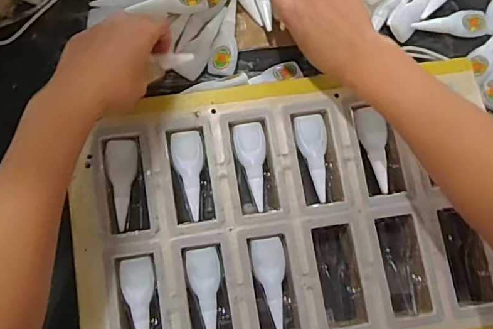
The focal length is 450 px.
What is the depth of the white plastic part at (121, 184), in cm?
43.0
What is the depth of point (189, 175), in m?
0.431
